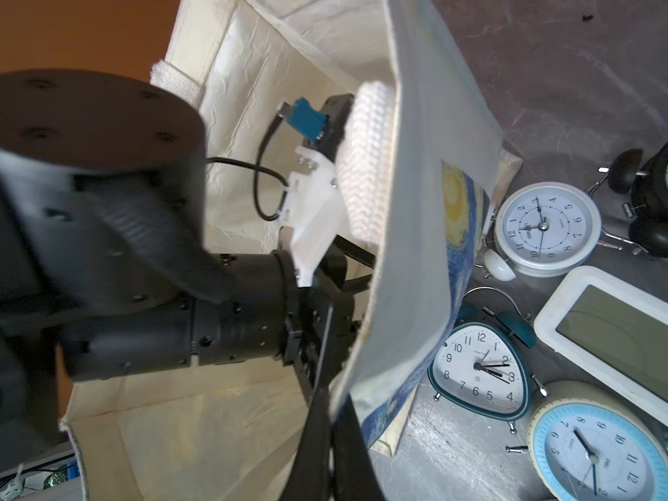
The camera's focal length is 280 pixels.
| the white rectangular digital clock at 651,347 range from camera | 20.9 cm |
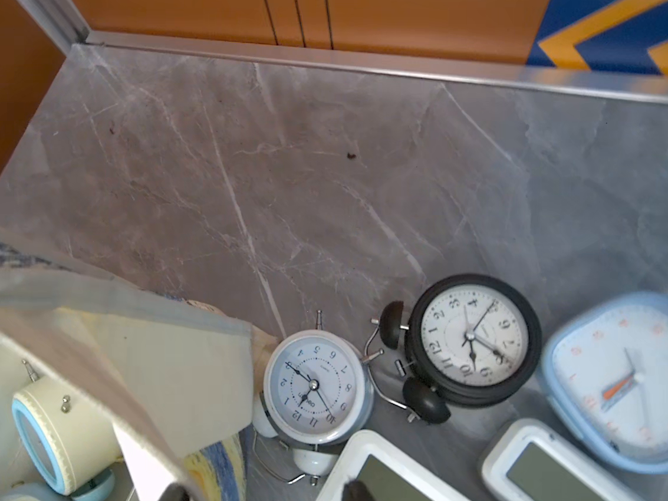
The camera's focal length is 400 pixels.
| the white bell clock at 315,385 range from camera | 28.9 cm |
